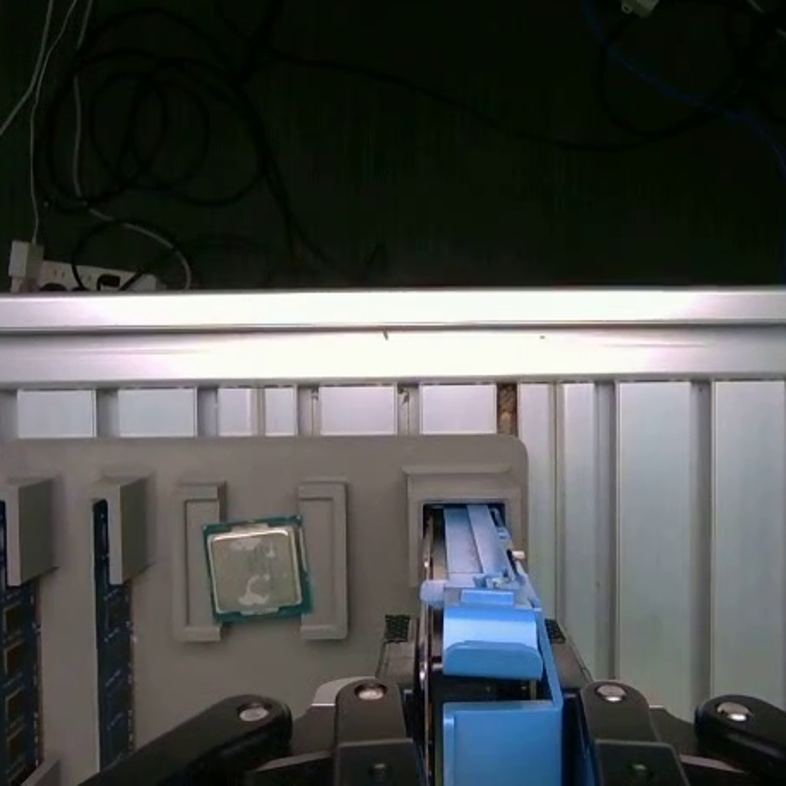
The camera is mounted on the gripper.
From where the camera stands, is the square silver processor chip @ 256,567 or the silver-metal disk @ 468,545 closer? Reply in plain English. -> In the depth comparison of the square silver processor chip @ 256,567 and the silver-metal disk @ 468,545, the closer one is the silver-metal disk.
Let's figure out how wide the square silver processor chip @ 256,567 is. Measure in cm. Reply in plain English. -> The true width of the square silver processor chip @ 256,567 is 3.6 centimetres.
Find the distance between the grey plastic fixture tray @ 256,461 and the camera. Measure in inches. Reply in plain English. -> From the viewpoint of this photo, the grey plastic fixture tray @ 256,461 is 10.3 inches away.
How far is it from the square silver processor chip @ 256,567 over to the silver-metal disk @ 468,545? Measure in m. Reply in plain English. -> The square silver processor chip @ 256,567 and the silver-metal disk @ 468,545 are 0.103 metres apart.
